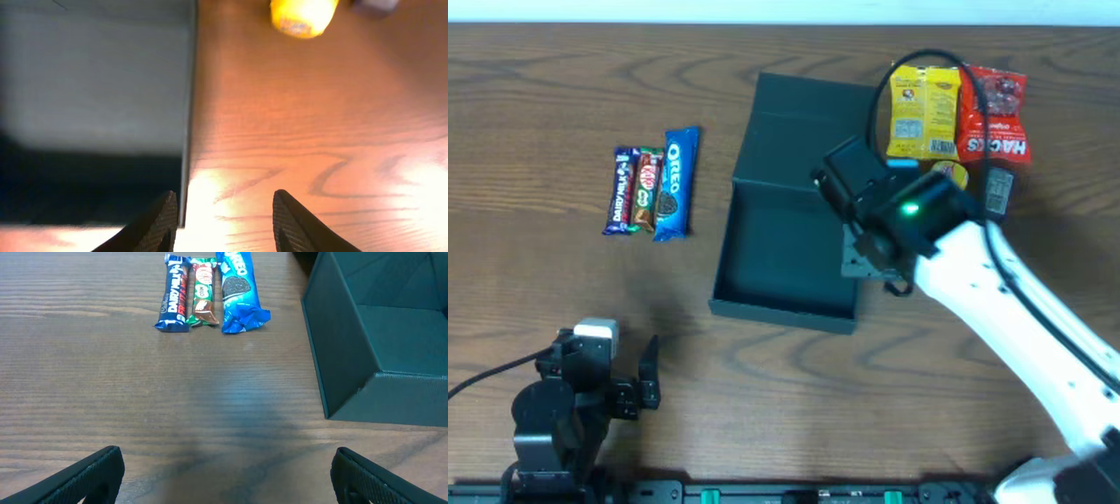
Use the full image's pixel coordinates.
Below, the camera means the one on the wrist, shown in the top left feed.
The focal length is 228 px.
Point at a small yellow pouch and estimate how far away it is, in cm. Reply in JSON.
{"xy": [304, 14], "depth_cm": 20.0}
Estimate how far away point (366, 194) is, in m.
0.29
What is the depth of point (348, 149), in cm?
28.1
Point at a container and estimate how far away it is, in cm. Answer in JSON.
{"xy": [91, 77], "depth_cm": 23.6}
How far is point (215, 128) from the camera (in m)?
0.26
